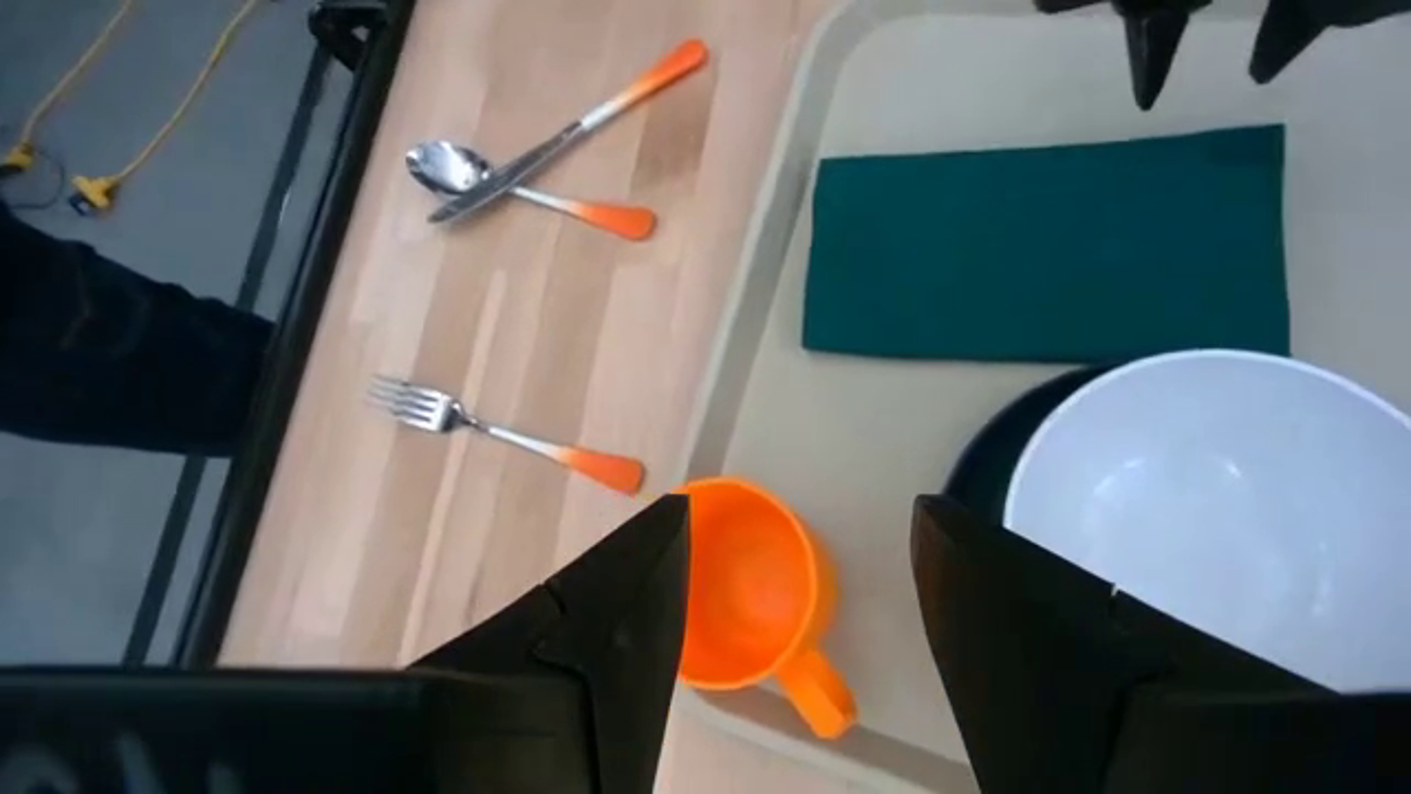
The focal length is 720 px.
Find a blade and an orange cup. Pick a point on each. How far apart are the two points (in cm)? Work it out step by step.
Blade: at (536, 157), depth ~ 51.1 cm
Orange cup: at (746, 581), depth ~ 33.0 cm
Offset across the image ~ 29.5 cm
Depth offset = 51.1 - 33.0 = 18.1 cm
Straight-line distance = sqrt(offset across the image**2 + depth offset**2) = sqrt(29.5**2 + 18.1**2) = 34.6 cm
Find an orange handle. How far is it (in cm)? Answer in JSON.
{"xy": [816, 687], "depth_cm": 30.3}
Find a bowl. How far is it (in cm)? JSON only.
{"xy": [1213, 481], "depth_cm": 29.3}
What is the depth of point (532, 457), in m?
0.454
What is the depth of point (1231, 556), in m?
0.287
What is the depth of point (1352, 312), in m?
0.330
